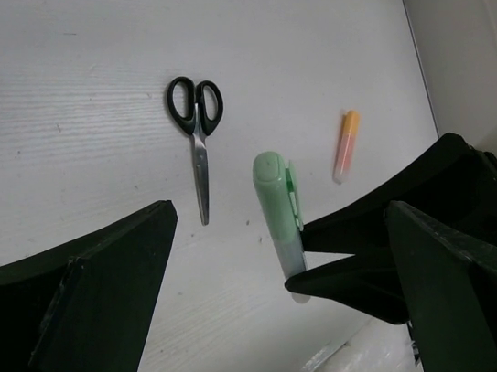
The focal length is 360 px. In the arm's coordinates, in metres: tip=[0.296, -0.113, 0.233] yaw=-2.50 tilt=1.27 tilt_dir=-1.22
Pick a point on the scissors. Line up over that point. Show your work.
Scissors: pixel (197, 124)
Where the gripper would land: (268, 210)
Offset right in the picture ≈ 0.070 m (measured parallel to the ground, though from here the point appears left of the landing spot)
Offset up in the picture ≈ 0.122 m
Picture right, in the arm's axes = (cos(yaw), sin(yaw)) = (cos(-2.50), sin(-2.50)) = (-0.801, -0.598)
Picture up, in the arm's axes = (-sin(yaw), cos(yaw)) = (0.598, -0.801)
Move = offset right × picture right + offset up × picture up = 0.070 × (-0.801, -0.598) + 0.122 × (0.598, -0.801) = (0.017, -0.140) m
Target = tip + move = (0.296, -0.113) + (0.017, -0.140) = (0.313, -0.253) m
Distance to move = √(0.017² + (-0.140)²) = 0.141 m
Lined up before moving (within 0.02 m)? 0.141 ≥ 0.02, so no
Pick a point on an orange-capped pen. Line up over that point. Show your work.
Orange-capped pen: pixel (351, 118)
Where the gripper would land: (268, 210)
Offset right in the picture ≈ 0.326 m
Offset up in the picture ≈ 0.199 m
Picture right, in the arm's axes = (cos(yaw), sin(yaw)) = (cos(-2.50), sin(-2.50)) = (-0.801, -0.598)
Picture up, in the arm's axes = (-sin(yaw), cos(yaw)) = (0.598, -0.801)
Move = offset right × picture right + offset up × picture up = 0.326 × (-0.801, -0.598) + 0.199 × (0.598, -0.801) = (-0.142, -0.354) m
Target = tip + move = (0.296, -0.113) + (-0.142, -0.354) = (0.154, -0.467) m
Distance to move = √((-0.142)² + (-0.354)²) = 0.381 m
Lined up before moving (within 0.02 m)? 0.381 ≥ 0.02, so no
